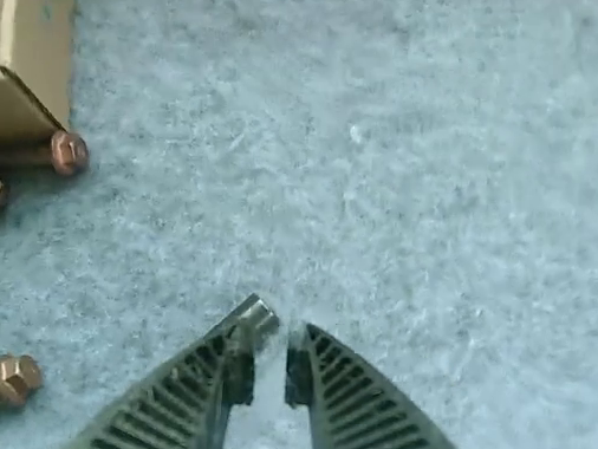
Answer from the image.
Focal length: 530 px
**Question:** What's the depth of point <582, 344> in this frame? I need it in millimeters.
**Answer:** 212 millimeters.

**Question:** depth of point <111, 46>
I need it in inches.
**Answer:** 10.1 inches.

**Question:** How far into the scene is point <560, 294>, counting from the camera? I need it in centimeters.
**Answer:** 21.8 centimeters.

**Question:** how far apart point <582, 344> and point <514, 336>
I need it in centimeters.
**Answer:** 2.6 centimeters.

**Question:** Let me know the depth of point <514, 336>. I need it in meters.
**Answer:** 0.213 meters.

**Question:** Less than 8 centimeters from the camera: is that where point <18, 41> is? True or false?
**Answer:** False.

